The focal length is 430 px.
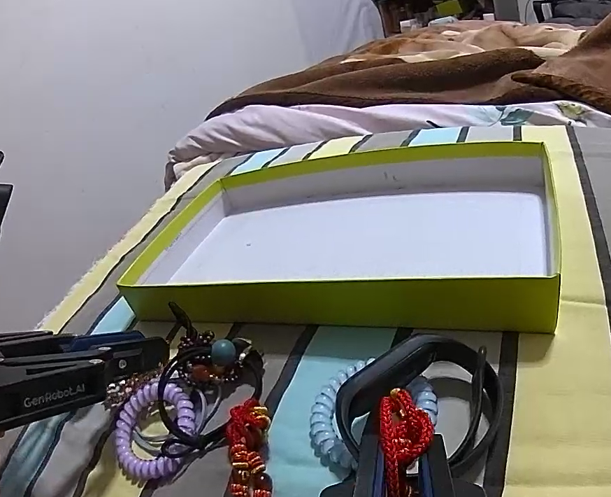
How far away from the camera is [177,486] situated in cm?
16.9

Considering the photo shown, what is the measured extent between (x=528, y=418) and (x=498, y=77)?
0.74 metres

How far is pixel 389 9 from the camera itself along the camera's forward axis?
2.31 metres

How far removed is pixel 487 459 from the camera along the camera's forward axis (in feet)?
0.43

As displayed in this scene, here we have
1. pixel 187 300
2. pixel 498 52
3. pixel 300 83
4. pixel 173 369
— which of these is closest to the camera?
pixel 173 369

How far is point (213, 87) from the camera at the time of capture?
161.6 centimetres

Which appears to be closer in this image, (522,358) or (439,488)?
(439,488)

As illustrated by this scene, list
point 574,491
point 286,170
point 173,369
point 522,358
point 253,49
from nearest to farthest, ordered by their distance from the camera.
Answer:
point 574,491 → point 522,358 → point 173,369 → point 286,170 → point 253,49

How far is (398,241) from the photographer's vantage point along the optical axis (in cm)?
26.4

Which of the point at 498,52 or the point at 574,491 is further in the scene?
the point at 498,52

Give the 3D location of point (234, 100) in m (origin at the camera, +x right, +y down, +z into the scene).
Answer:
(-0.158, -0.313, 0.864)

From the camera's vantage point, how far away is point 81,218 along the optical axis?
1.29 m

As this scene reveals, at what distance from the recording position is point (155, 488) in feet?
0.57

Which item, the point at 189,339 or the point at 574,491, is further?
the point at 189,339

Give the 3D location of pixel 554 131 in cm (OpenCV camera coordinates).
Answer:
(22.4, -12.3, 35.0)

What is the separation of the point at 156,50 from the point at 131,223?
63.1 cm

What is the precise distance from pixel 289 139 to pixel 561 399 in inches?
25.13

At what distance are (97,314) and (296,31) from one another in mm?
1901

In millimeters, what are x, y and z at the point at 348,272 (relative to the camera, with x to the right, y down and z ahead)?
(25, 14, 254)

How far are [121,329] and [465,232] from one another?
9.94 inches

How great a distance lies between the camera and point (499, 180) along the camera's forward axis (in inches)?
11.14

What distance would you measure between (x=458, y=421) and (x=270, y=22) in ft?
6.46

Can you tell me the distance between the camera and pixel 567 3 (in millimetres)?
1816
